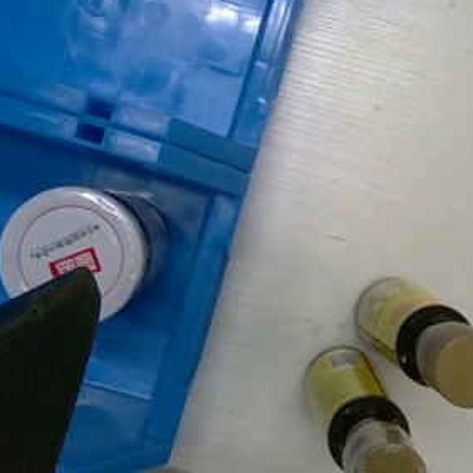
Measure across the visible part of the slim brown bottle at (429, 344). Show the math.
Real size ≈ 3.4 cm
Edges: (407, 373), (456, 311)
Apparent size = sqrt((456 - 407)^2 + (373 - 311)^2) = 79 px
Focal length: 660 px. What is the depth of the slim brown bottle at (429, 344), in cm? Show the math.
Depth = focal length * real size / apparent size = 660 * 3.4 / 79 = 28.4 cm
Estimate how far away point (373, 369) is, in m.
0.344
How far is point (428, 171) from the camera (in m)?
0.396
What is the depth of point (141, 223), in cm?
30.2
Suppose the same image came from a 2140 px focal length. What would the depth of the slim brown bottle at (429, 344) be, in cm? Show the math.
Depth = focal length * real size / apparent size = 2140 * 3.4 / 79 = 92.1 cm
